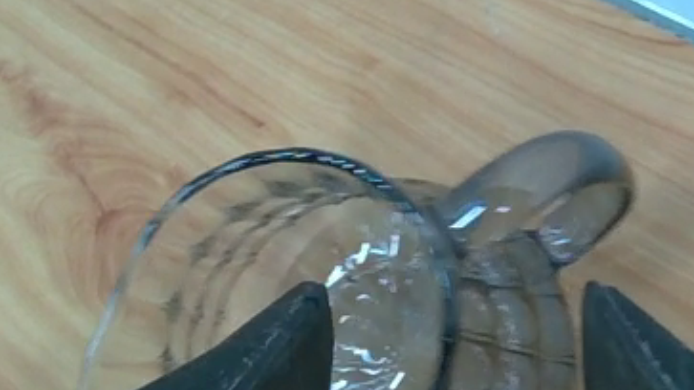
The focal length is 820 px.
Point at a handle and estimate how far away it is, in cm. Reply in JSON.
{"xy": [553, 192], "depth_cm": 18.1}
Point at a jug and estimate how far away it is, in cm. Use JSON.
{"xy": [434, 259], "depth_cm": 17.7}
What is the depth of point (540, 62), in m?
0.27
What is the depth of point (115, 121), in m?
0.30
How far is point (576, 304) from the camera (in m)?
0.25
